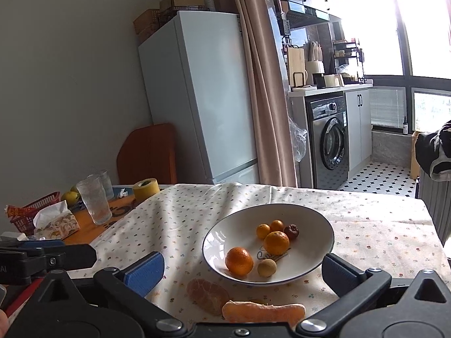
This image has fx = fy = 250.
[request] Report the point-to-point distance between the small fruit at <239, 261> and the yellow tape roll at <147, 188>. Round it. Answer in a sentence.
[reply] It's about 45 cm.
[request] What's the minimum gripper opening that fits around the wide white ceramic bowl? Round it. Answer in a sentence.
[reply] I'd put it at 20 cm.
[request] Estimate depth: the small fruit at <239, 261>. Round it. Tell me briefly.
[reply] 34 cm from the camera.
